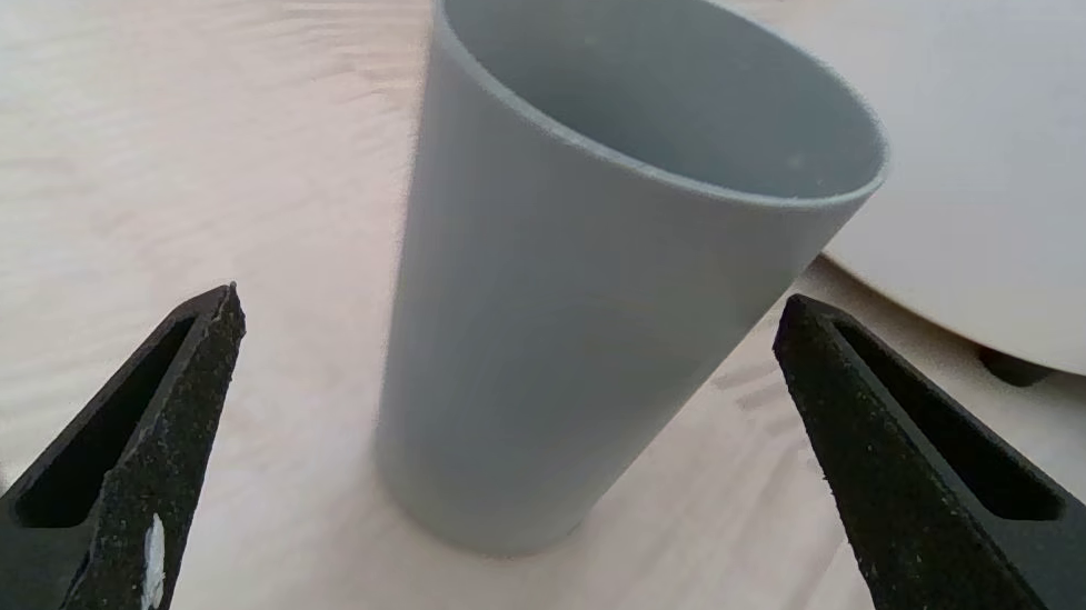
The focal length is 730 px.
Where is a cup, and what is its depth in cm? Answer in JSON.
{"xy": [587, 265], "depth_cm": 11.6}
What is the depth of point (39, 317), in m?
0.214
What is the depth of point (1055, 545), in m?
0.076
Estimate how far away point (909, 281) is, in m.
0.268
